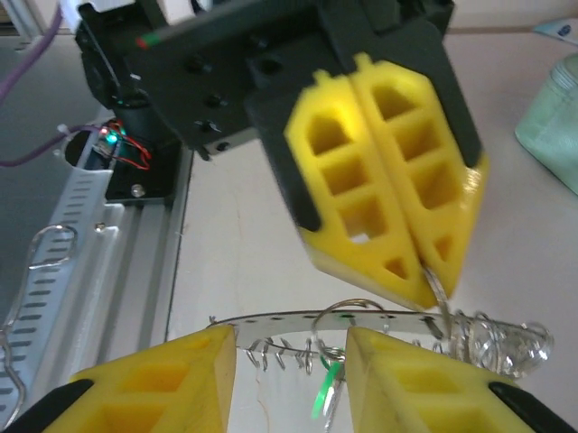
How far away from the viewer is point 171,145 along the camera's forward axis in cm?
39.4

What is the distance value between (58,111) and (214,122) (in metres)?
0.45

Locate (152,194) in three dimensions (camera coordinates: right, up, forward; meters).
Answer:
(-0.136, 0.022, 0.357)

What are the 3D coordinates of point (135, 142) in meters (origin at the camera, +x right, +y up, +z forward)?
(-0.161, 0.079, 0.377)

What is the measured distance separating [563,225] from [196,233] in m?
0.36

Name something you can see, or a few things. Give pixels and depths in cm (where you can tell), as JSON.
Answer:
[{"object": "keyring", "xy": [321, 347]}, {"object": "green key", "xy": [322, 394], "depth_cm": 24.4}]

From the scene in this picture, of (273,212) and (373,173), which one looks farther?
(273,212)

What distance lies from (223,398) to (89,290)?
269 mm

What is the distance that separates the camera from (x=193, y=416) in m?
0.06

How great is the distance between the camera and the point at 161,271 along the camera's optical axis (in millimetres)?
312

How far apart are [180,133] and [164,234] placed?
242mm

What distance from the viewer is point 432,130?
88 mm

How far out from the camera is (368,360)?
7.2 cm

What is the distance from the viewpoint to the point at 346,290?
30.0cm

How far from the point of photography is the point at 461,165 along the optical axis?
8.6 cm

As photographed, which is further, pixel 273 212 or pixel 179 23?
pixel 273 212

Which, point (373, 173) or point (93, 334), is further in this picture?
point (93, 334)

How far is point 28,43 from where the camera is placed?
1.881ft
